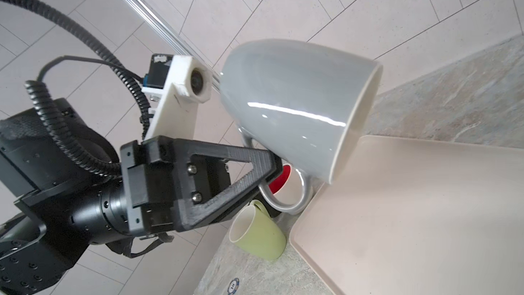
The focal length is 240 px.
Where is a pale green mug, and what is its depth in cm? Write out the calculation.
Location: (257, 237)
Edges: (242, 249), (274, 222)
Size in pixels = sqrt((274 - 242)^2 + (249 - 222)^2) = 42 px
True size ≈ 8.2 cm
Distance from the camera = focal length * true size / size in pixels = 240 * 8.2 / 42 = 46.9 cm
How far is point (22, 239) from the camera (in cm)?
20.0
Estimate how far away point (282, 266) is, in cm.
50.2
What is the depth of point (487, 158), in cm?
31.7
